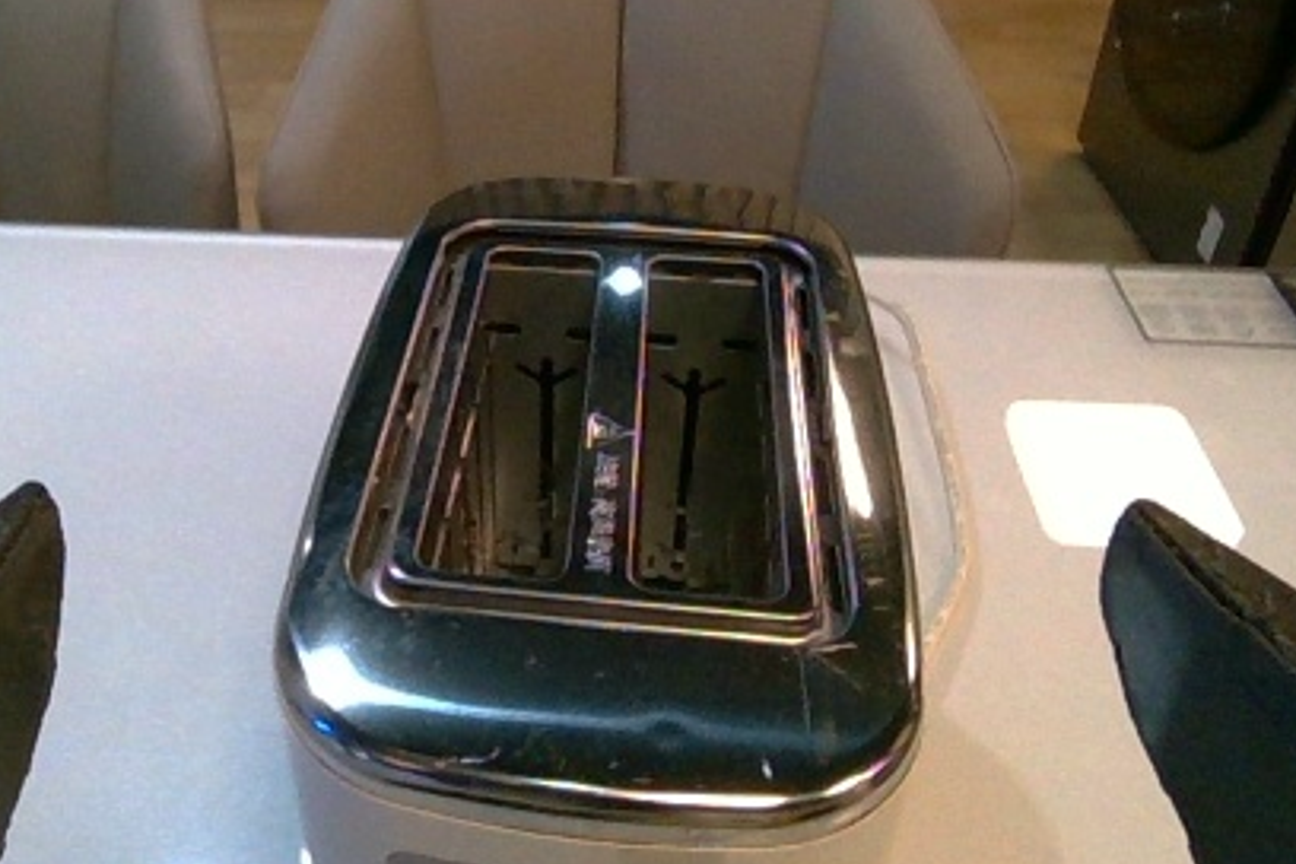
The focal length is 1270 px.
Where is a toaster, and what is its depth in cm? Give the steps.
Position in the image: (598, 649)
Opposite edges: (287, 590), (913, 590)
Apparent size = 913 - 287 = 626 px
Physical size ~ 14.9 cm
Distance from the camera = focal length * physical size / apparent size = 1270 * 14.9 / 626 = 30.2 cm
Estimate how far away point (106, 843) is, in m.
0.452
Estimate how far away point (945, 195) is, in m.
0.821
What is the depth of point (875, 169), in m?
0.859
